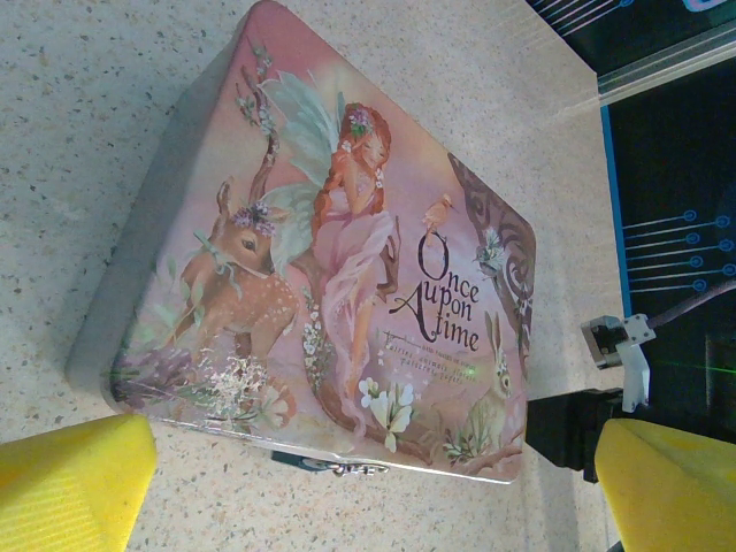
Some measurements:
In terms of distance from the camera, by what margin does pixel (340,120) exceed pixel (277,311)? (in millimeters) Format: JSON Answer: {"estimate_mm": 37}
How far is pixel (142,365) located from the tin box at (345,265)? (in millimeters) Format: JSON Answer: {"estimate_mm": 94}
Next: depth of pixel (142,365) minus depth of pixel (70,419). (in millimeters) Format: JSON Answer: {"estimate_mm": -58}
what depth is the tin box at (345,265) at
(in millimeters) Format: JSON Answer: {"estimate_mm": 201}
